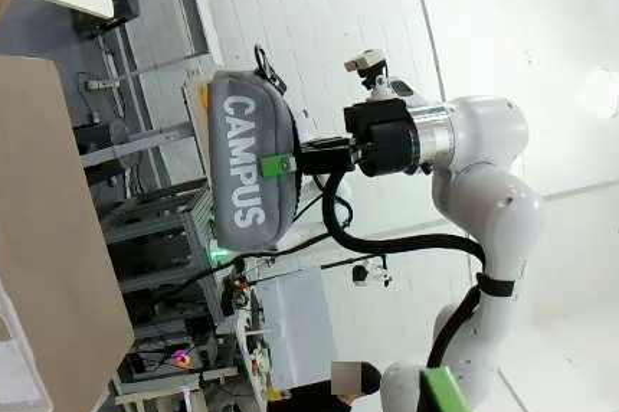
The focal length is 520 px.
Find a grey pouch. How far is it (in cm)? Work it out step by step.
Pixel: (252, 128)
Endpoints: (250, 73), (256, 251)
Size in pixels = sqrt((256 - 250)^2 + (251 - 73)^2) = 178 px
True size: about 20.4 cm
Distance = focal length * true size / size in pixels = 520 * 20.4 / 178 = 59.6 cm
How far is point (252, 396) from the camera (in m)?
2.798
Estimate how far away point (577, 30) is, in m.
3.314
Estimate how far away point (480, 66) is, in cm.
351.7
